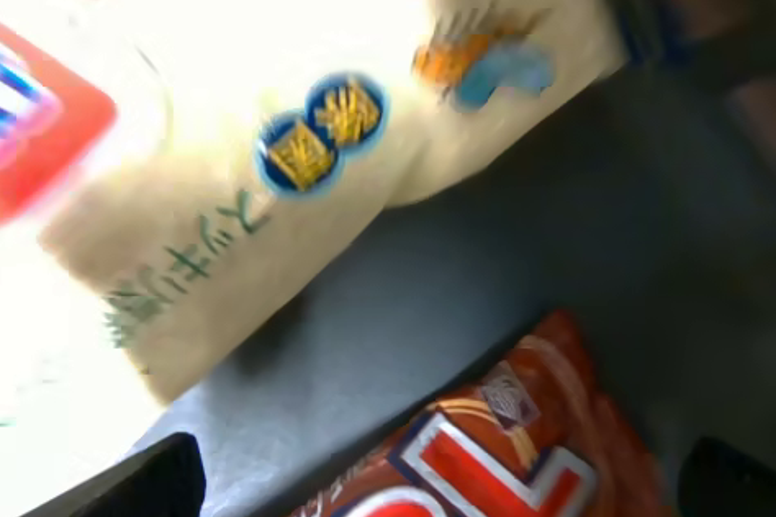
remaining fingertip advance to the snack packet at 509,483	0.8 centimetres
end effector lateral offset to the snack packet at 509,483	1.5 centimetres to the right
